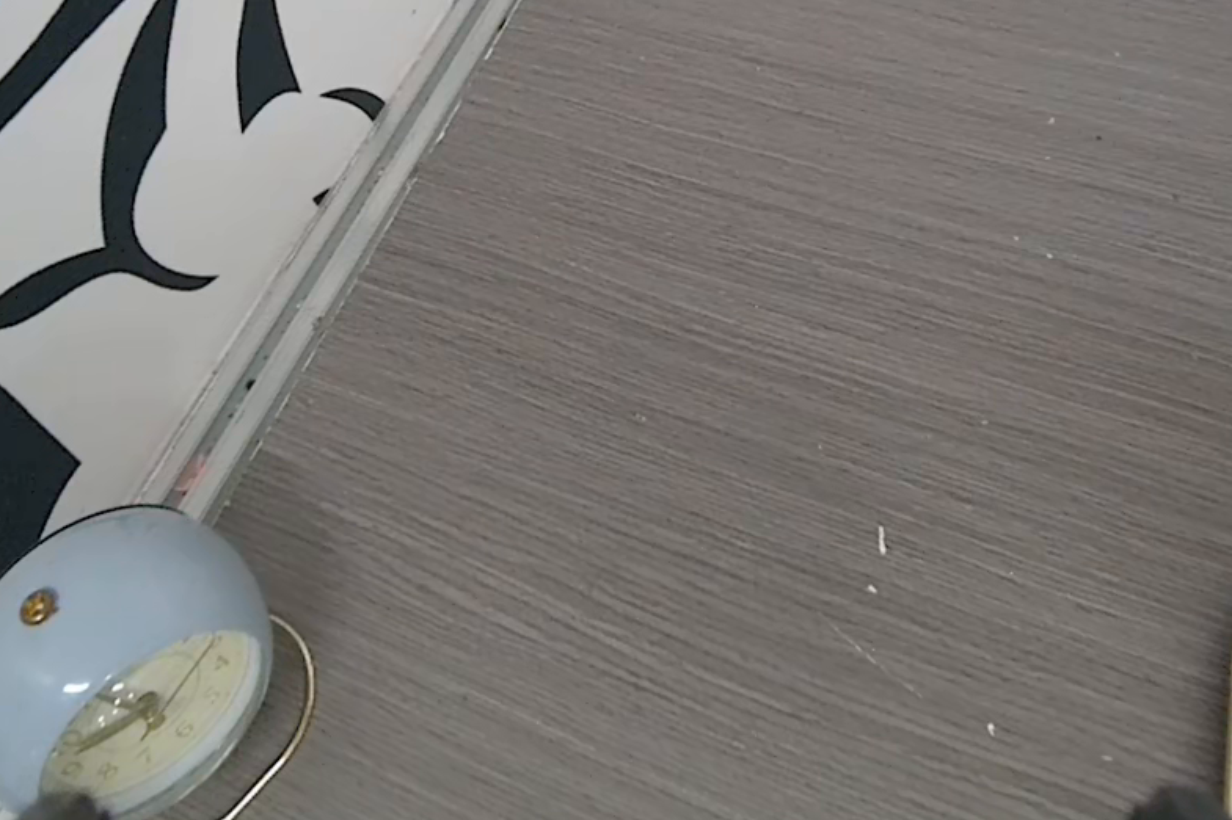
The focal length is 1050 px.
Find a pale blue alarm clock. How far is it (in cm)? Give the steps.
Pixel: (115, 654)
Edges: (33, 549), (189, 789)
Apparent span = sqrt((189 - 33)^2 + (789 - 549)^2) = 286 px
Actual span: about 8.4 cm
Distance = focal length * actual span / apparent span = 1050 * 8.4 / 286 = 30.8 cm
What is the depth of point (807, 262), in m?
0.45
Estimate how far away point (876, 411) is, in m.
0.41
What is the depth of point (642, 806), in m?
0.34
